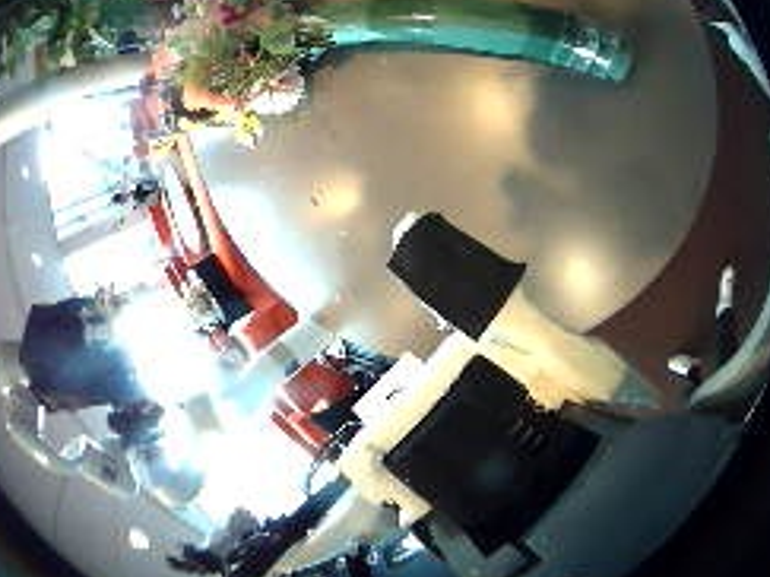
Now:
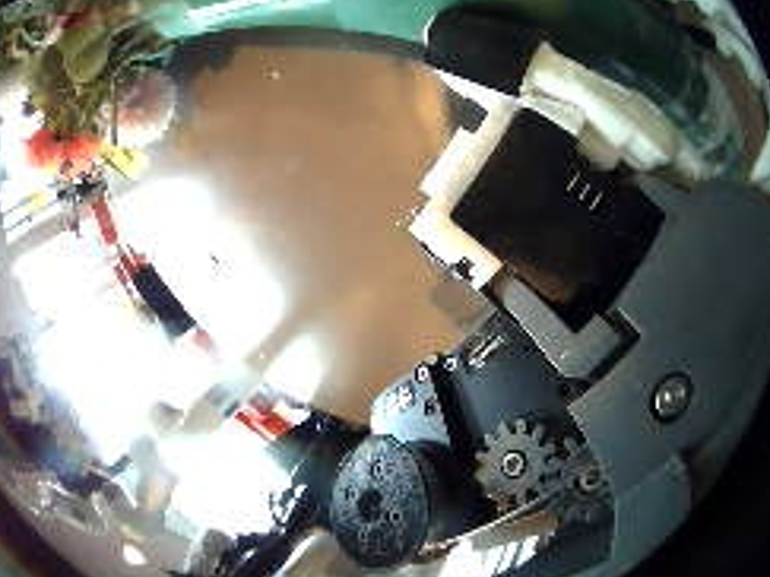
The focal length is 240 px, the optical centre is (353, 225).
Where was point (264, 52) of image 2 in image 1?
[376, 55]
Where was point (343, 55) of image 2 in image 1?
[423, 57]
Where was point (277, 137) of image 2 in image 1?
[383, 102]
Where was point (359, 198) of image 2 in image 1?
[433, 130]
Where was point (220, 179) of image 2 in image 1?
[335, 135]
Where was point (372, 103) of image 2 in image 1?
[438, 79]
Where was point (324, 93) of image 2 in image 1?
[413, 76]
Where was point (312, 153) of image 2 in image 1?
[405, 109]
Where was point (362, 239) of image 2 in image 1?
[435, 155]
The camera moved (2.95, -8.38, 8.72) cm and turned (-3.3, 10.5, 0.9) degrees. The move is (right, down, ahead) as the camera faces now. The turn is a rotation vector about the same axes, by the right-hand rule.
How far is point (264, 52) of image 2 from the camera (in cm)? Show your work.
Match in image 1: (376, 55)
Lens distortion: too large to triangulate
Depth ≈ 10.3 cm
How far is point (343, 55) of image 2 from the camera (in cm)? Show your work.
Match in image 1: (423, 57)
Lens distortion: too large to triangulate
Depth ≈ 8.8 cm
